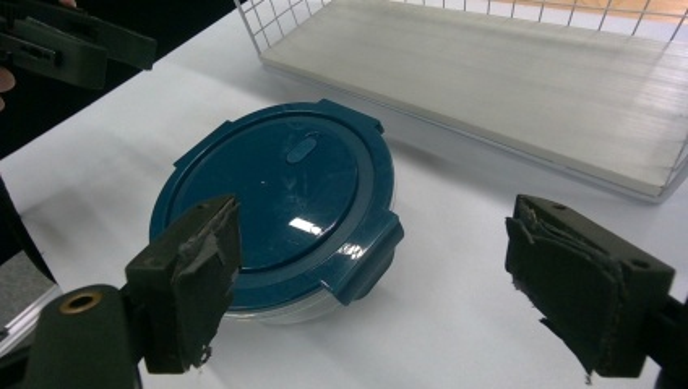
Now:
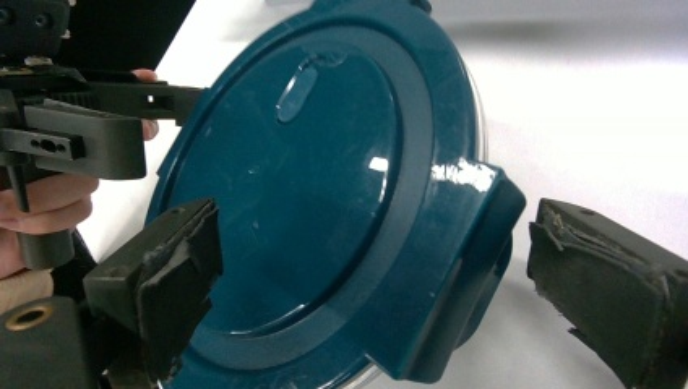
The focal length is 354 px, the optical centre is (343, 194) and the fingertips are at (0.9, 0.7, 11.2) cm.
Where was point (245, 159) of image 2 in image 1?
[257, 175]
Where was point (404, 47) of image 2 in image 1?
[366, 146]
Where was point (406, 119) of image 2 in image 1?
[360, 182]
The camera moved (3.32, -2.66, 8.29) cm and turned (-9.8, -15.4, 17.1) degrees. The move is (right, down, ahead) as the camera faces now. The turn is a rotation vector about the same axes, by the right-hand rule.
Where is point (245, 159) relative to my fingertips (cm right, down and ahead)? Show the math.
Same point in image 1: (257, 175)
Lens distortion: small
Without the rotation = (257, 175) rotated by (9.8, 15.4, -17.1) degrees = (341, 127)
Disparity in x = 341 - 245 = 96 px
Pixels from centre = 341 - 343 = -2 px
Depth = (focal length × move right - pixels from centre × move ahead) / disparity = (354 × 3.32 - (-2) × 8.29) / 96 = (1175.28 - (-16.58)) / 96 = 1191.86 / 96 = 12.4 cm
Right of the camera = (x - centre x) × depth / focal length = (245 - 343) × 12.4 / 354 = -3.4 cm
Down from the camera = (y - centre y) × depth / focal length = (159 - 194) × 12.4 / 354 = -1.2 cm
Offset = (right, down, depth) - fingertips = (-3.4, -1.2, 12.4) - (0.9, 0.7, 11.2) = (-4.3, -1.9, 1.2) cm
If I closed now, would that point be between the fingertips? no
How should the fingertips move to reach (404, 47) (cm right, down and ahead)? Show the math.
Same point in image 1: (366, 146)
Lens distortion: small
Without the rotation = (366, 146) rotated by (9.8, 15.4, -17.1) degrees = (441, 58)
Disparity in x = 441 - 404 = 37 px
Pixels from centre = 441 - 343 = 98 px
Depth = (focal length × move right - pixels from centre × move ahead) / disparity = (354 × 3.32 - 98 × 8.29) / 37 = (1175.28 - 812.42) / 37 = 362.86 / 37 = 9.8 cm
Right of the camera = (x - centre x) × depth / focal length = (404 - 343) × 9.8 / 354 = 1.7 cm
Down from the camera = (y - centre y) × depth / focal length = (47 - 194) × 9.8 / 354 = -4.1 cm
Offset = (right, down, depth) - fingertips = (1.7, -4.1, 9.8) - (0.9, 0.7, 11.2) = (0.8, -4.8, -1.4) cm
If I closed now, would that point be between the fingertips? no
